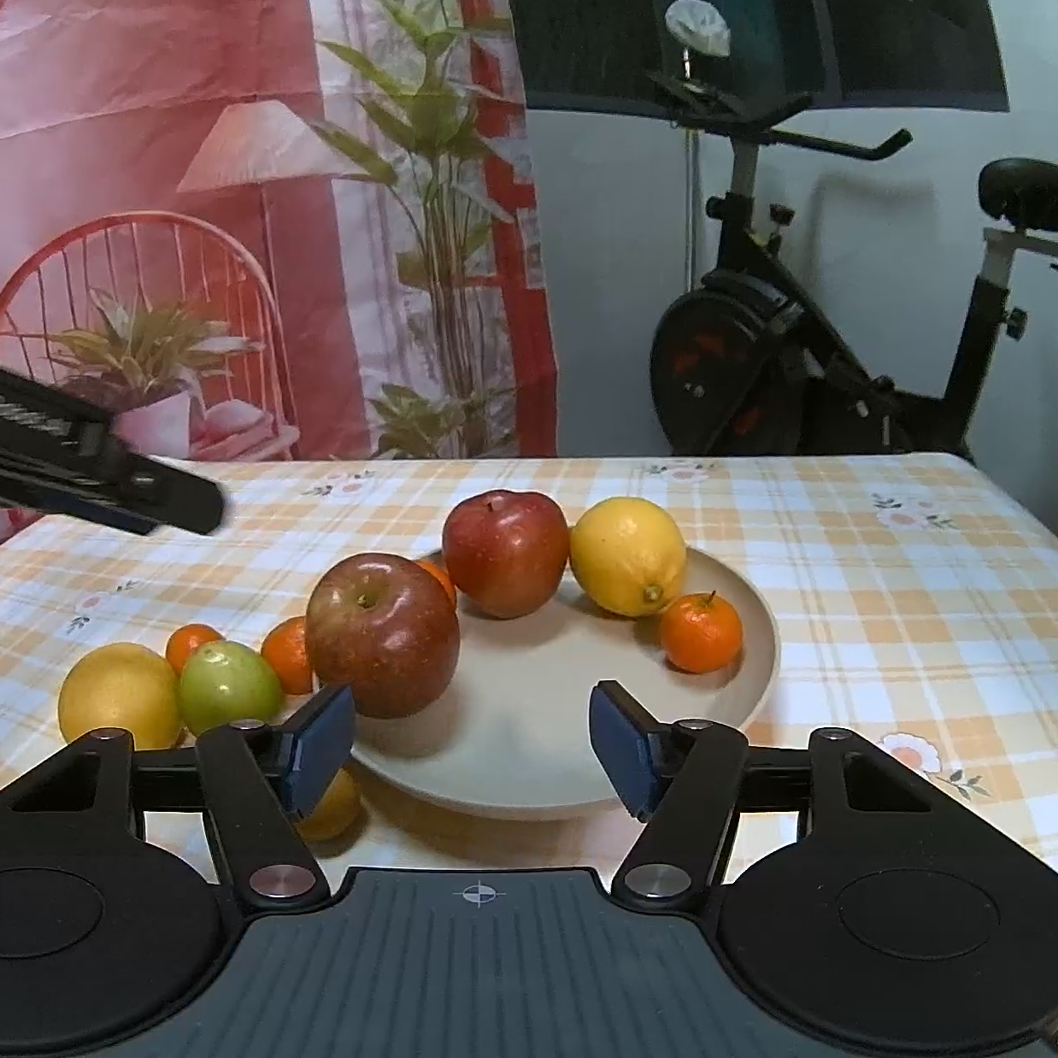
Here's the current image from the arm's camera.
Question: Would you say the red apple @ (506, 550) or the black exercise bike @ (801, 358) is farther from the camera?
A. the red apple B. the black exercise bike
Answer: B. the black exercise bike

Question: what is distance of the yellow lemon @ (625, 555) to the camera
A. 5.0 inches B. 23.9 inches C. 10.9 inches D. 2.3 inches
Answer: C. 10.9 inches

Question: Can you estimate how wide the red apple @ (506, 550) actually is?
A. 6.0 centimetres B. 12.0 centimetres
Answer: A. 6.0 centimetres

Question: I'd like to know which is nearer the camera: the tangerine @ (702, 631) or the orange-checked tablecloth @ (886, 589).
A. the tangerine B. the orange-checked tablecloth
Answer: A. the tangerine

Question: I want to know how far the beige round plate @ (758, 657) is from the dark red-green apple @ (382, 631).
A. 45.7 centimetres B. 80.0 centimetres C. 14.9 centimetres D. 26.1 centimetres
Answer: C. 14.9 centimetres

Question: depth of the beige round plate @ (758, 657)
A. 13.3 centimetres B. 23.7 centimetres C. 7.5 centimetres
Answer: B. 23.7 centimetres

